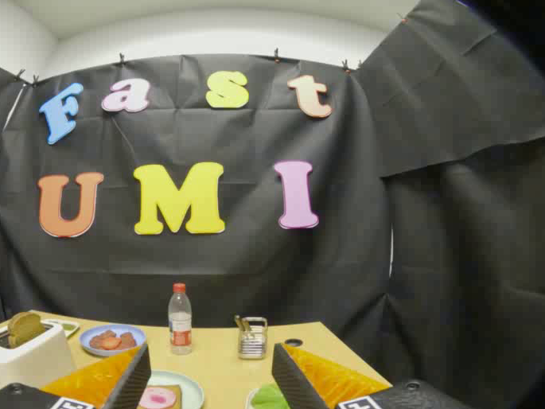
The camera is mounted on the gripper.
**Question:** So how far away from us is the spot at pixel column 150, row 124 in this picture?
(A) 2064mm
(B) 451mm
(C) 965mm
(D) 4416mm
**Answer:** C

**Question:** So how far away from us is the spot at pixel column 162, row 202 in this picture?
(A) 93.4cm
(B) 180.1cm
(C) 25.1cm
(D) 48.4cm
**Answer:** A

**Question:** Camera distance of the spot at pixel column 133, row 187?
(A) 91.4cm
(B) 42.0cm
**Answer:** A

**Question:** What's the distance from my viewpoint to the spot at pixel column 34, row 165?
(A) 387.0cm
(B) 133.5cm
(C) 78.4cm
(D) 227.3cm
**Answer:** C

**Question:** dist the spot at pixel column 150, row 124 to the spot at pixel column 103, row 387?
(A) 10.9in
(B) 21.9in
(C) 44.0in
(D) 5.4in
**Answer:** C

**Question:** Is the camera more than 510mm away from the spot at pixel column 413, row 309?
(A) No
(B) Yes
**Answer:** B

